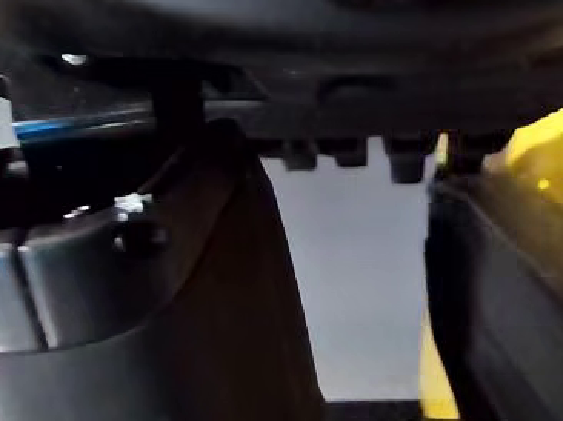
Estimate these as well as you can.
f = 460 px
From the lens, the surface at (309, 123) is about 0.08 meters away.
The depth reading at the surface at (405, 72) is 0.06 meters.
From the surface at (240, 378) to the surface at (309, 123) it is 0.04 meters.
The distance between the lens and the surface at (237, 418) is 0.07 meters.
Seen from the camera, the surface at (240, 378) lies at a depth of 0.07 meters.
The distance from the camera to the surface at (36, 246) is 0.05 meters.
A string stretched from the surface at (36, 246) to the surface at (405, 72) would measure 0.05 meters.
